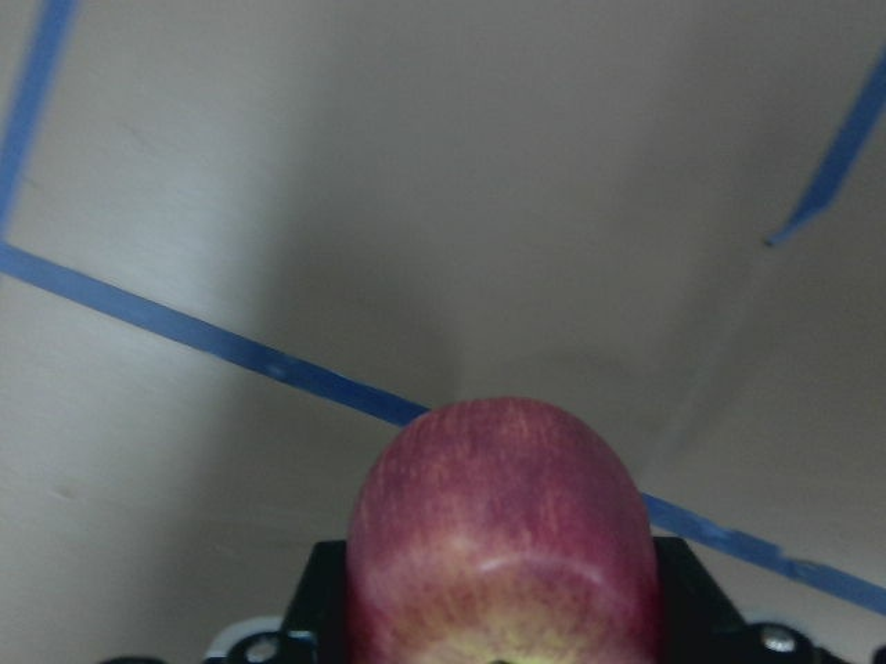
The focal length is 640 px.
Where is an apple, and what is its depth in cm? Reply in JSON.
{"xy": [500, 538], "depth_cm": 12.1}
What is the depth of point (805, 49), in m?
0.197
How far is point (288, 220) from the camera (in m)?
0.208
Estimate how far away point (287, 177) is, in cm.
20.5
